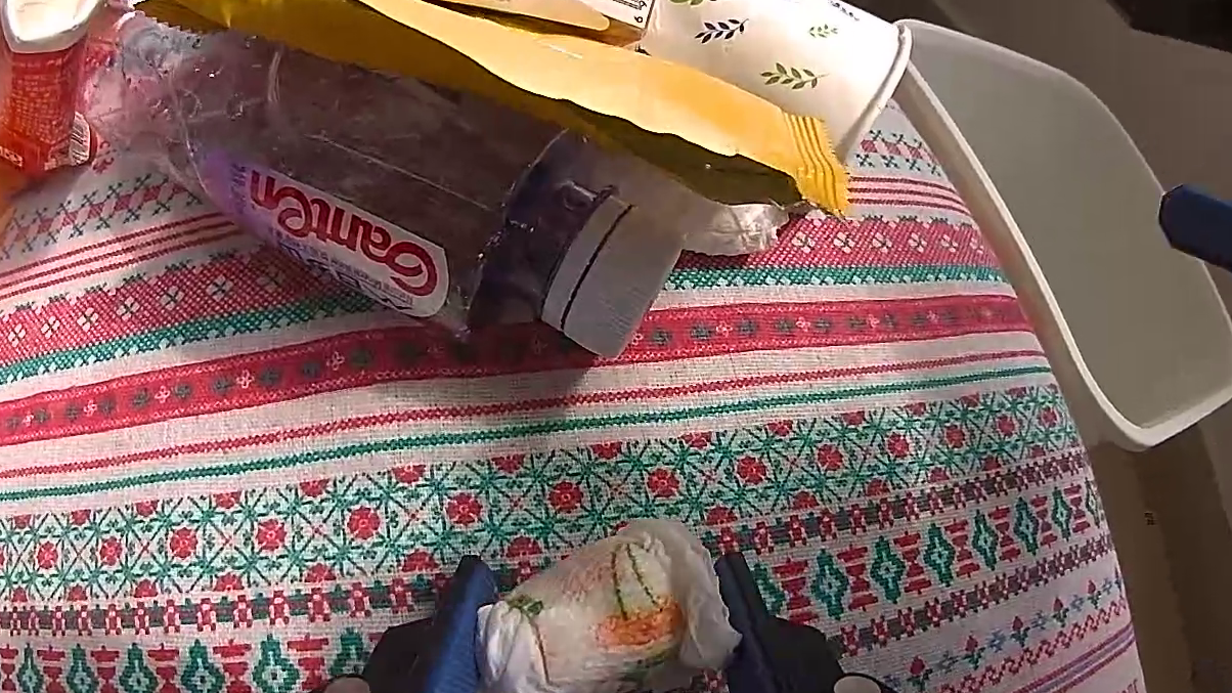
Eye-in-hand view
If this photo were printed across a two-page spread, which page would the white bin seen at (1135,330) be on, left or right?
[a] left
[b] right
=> b
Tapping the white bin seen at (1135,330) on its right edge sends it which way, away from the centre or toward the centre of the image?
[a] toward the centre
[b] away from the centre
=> a
